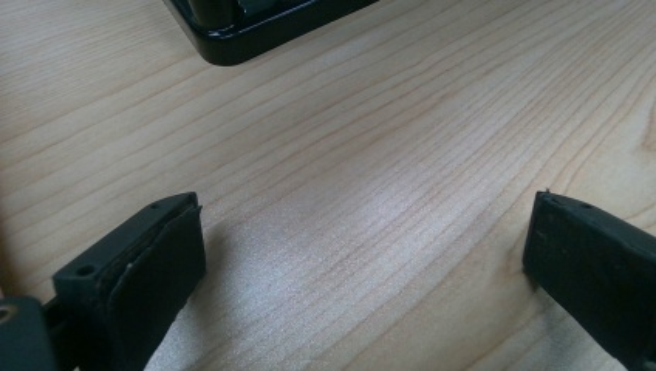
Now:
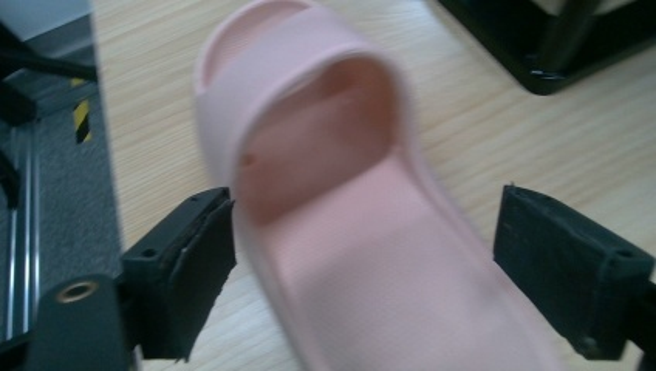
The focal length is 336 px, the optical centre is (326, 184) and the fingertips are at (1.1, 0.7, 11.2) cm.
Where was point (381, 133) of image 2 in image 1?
out of view
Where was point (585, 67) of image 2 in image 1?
[276, 18]
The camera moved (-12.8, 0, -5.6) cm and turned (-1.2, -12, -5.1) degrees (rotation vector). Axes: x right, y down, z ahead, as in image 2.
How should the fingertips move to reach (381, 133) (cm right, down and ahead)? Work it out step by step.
Same point in image 1: out of view, so can't triangulate
Depth ≈ 18.5 cm
Right of the camera = (x - centre x) · depth / focal length = (381 - 326) · 18.5 / 336 = 3.0 cm
Down from the camera = (y - centre y) · depth / focal length = (133 - 184) · 18.5 / 336 = -2.8 cm
Offset = (right, down, depth) - fingertips = (3.0, -2.8, 18.5) - (1.1, 0.7, 11.2) = (1.9, -3.5, 7.3) cm
Is that point where the fingertips would close? no
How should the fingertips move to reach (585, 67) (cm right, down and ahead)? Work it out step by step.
Same point in image 1: (276, 18)
Lens distortion: small
With the camera's turn undone = (276, 18) rotated by (1.2, 12, 5.1) degrees = (362, 9)
Parallax in x = 362 - 585 = -223 px
Pixels from centre = 362 - 326 = 36 px
Depth = (focal length · move right - pixels from centre · move ahead) / parallax = (336 · (-12.8) - 36 · (-5.6)) / (-223) = (-4300.8 - (-201.6)) / (-223) = -4099.2 / (-223) = 18.4 cm
Right of the camera ≈ 14.4 cm
Down from the camera ≈ -6.5 cm
Offset = (right, down, depth) - fingertips = (14.4, -6.5, 18.4) - (1.1, 0.7, 11.2) = (13.3, -7.2, 7.2) cm
Is that point where the fingertips would close? no
